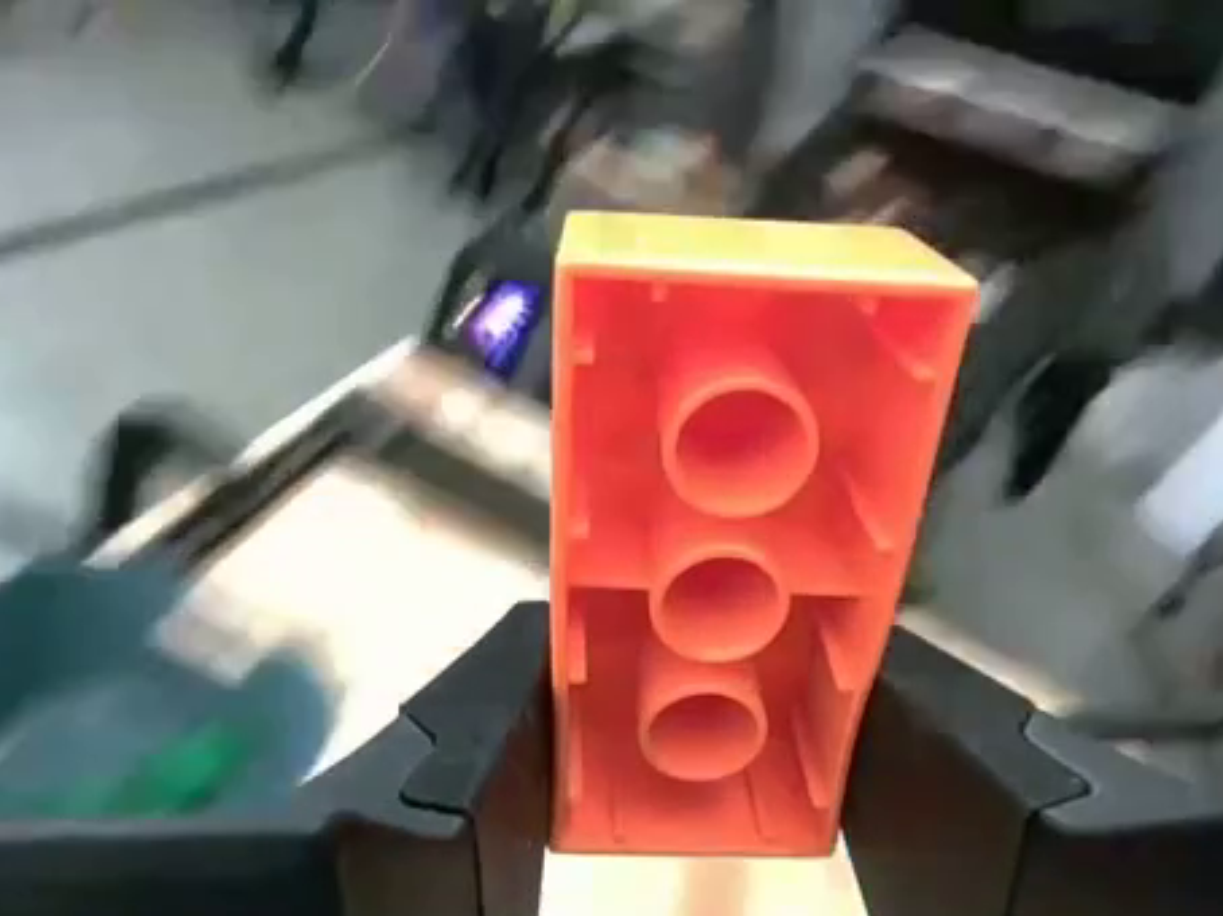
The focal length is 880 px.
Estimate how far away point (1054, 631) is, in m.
2.737
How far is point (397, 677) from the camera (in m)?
0.497
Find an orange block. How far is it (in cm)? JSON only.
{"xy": [758, 335], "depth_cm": 7.5}
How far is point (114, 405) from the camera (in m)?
1.924
